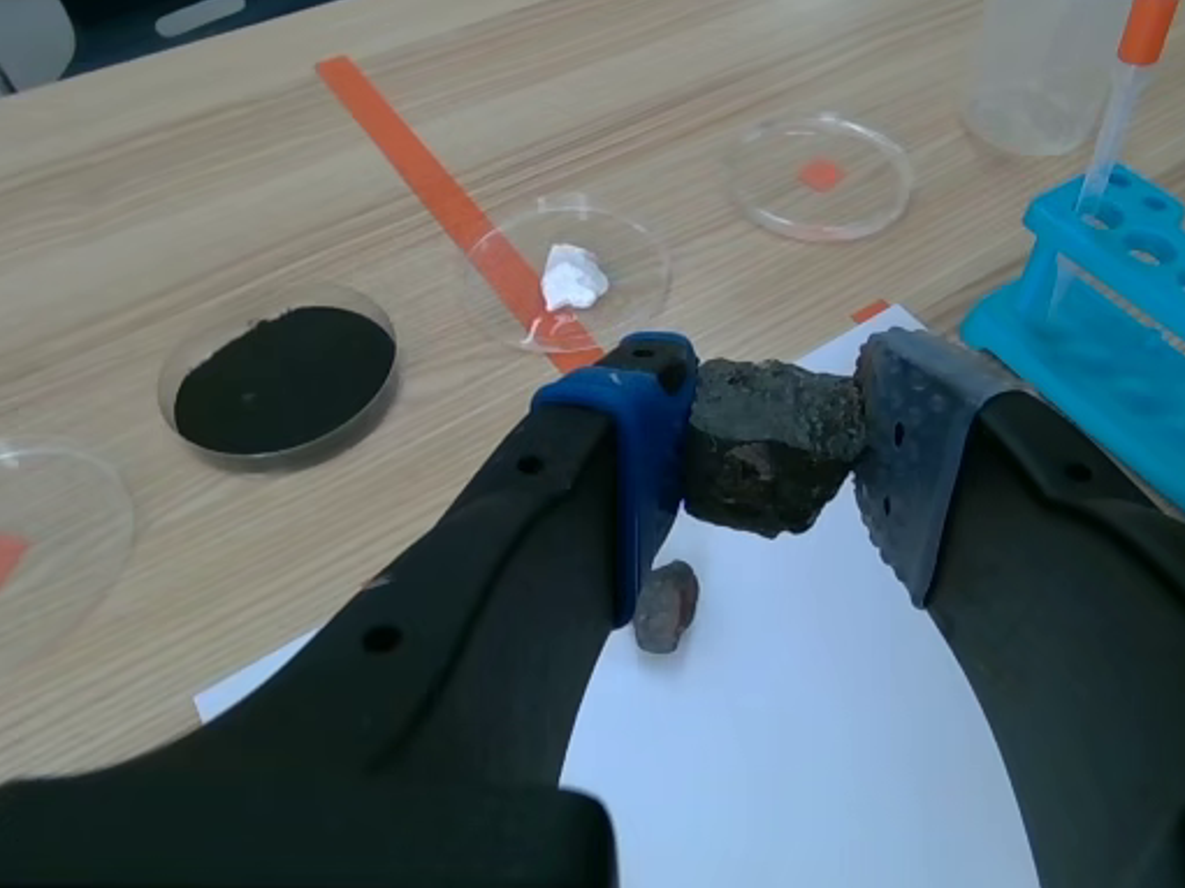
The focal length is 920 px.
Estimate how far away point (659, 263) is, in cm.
40.6
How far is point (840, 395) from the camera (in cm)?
14.7
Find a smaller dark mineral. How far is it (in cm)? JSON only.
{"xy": [669, 597], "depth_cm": 27.8}
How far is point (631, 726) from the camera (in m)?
0.272
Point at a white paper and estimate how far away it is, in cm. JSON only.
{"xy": [803, 763], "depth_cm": 26.6}
